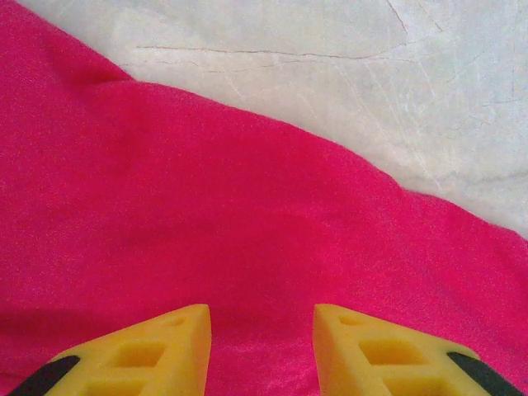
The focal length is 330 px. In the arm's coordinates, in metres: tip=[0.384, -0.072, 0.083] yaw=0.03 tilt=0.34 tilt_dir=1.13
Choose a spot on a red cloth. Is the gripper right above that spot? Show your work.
Red cloth: pixel (154, 200)
Going straight down, the gripper lands at: (242, 261)
Offset right in the image ≈ -0.036 m
Offset up in the image ≈ 0.028 m
Image right, in the arm's axes = (cos(yaw), sin(yaw)) = (cos(0.03), sin(0.03)) = (1.000, 0.030)
Image up, in the arm's axes = (-sin(yaw), cos(yaw)) = (-0.030, 1.000)
Move = offset right × image right + offset up × image up = -0.036 × (1.000, 0.030) + 0.028 × (-0.030, 1.000) = (-0.037, 0.027) m
Target = tip + move = (0.384, -0.072) + (-0.037, 0.027) = (0.347, -0.045) m
Distance to move = √((-0.037)² + 0.027²) = 0.046 m
Lined up (within 0.02 m)? 0.046 ≥ 0.02, so no
